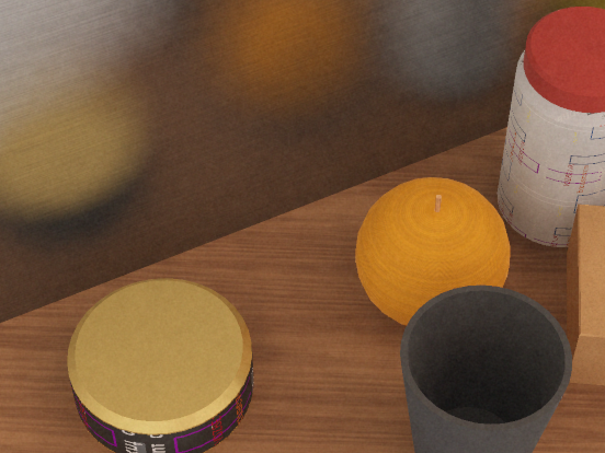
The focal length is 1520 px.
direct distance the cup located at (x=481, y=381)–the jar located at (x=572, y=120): 12.7 centimetres
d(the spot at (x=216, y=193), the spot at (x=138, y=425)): 13.3 centimetres
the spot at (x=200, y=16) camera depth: 65.4 centimetres
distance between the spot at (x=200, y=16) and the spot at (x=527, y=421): 22.1 centimetres
